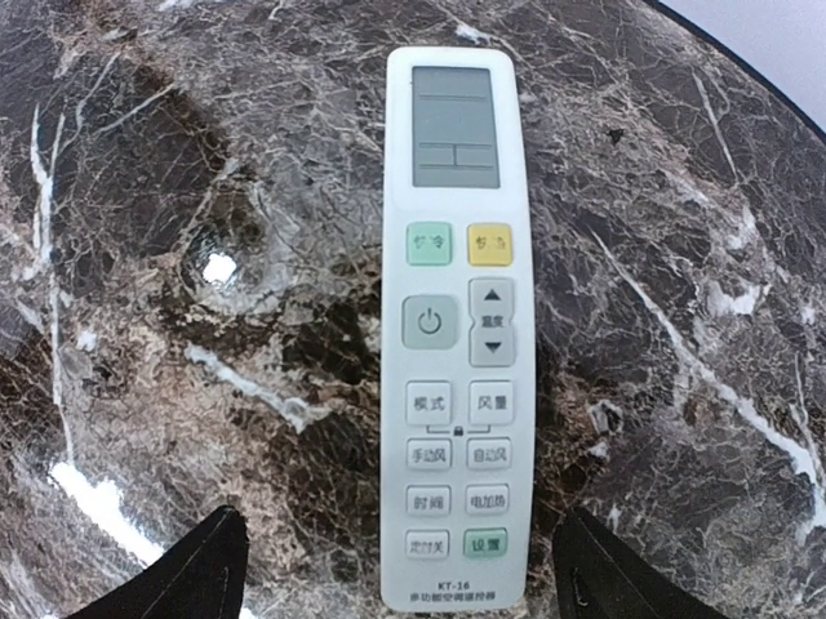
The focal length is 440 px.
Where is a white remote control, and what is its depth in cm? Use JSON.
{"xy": [457, 271], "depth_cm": 10.0}
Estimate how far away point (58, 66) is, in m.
0.137
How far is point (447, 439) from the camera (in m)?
0.095
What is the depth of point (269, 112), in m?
0.128
